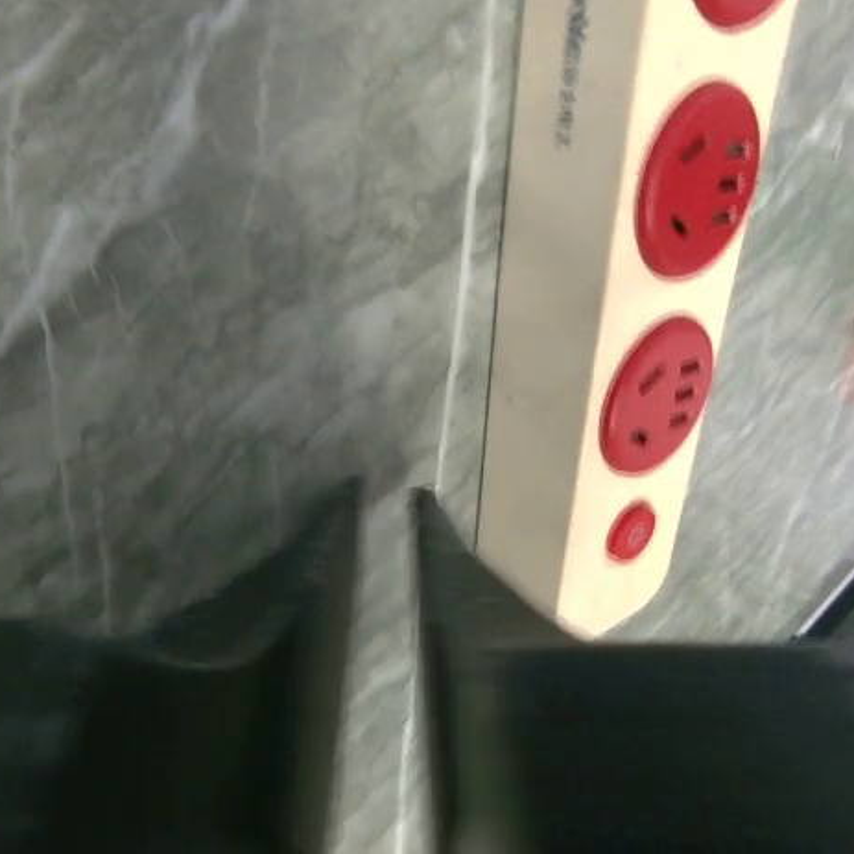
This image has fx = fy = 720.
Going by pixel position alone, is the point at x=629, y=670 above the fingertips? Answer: no
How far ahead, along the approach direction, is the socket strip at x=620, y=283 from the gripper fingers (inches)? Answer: 0.9 inches
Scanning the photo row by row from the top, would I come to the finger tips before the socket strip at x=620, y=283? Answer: no
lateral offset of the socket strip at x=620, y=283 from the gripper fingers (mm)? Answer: 44 millimeters to the right
